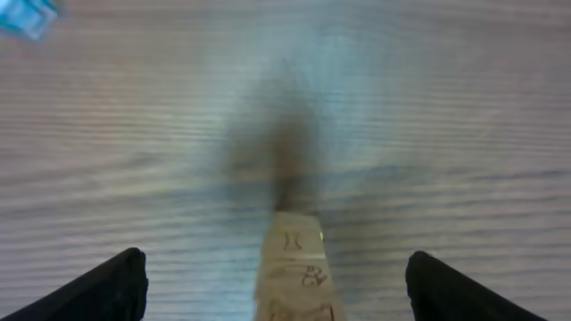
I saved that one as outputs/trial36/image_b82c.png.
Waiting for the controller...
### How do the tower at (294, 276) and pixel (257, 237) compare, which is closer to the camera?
tower at (294, 276)

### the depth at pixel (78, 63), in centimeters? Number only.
18.2

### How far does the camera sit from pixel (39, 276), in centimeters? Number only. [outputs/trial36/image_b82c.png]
20.2

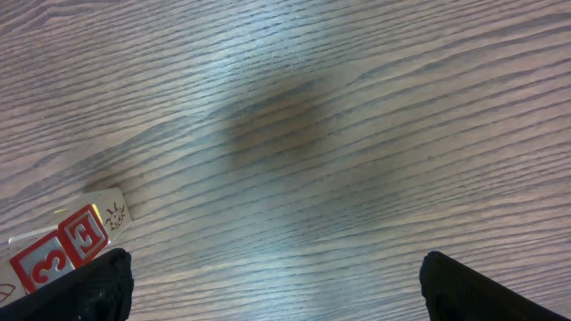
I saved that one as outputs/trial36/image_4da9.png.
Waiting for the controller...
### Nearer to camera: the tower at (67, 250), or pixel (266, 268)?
tower at (67, 250)

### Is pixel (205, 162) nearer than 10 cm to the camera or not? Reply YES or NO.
NO

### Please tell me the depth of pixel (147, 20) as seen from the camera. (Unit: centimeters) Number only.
18.4

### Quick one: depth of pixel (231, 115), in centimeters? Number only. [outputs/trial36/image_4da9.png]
20.2

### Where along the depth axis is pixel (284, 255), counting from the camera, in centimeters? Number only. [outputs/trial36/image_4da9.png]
23.3

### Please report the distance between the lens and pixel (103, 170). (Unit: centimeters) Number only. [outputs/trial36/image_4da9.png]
21.2

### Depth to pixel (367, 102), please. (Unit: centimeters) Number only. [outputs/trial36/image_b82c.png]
18.1

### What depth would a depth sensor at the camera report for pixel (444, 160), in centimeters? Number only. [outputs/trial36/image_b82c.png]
18.5

